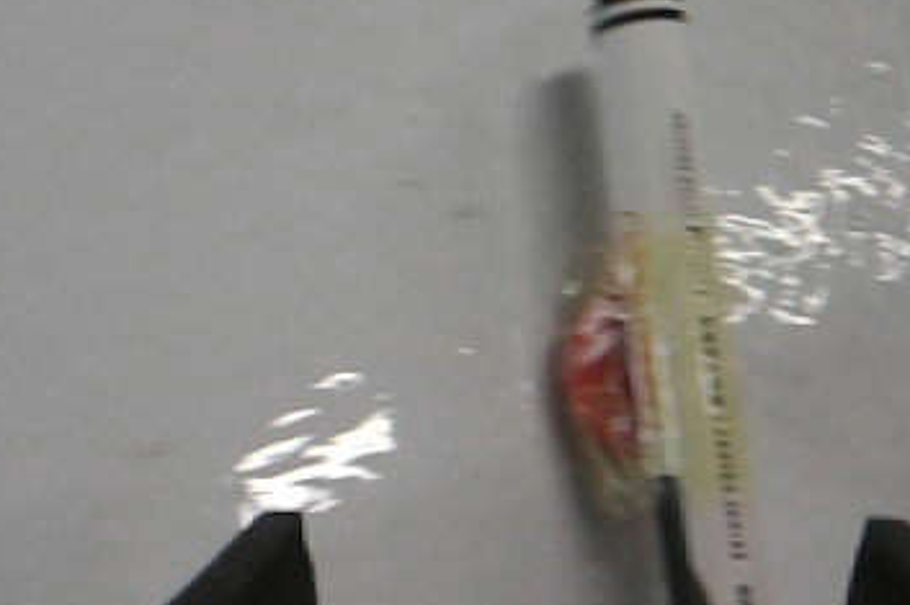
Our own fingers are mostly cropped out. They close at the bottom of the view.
How far forward until the jaws are level with the marker at [681, 377]? Tell me briefly.
=> 7.2cm along the approach axis.
Find the left/right offset of the marker at [681, 377] relative to the tips of the gripper. Tell me briefly.
=> 1.6cm right, more or less.
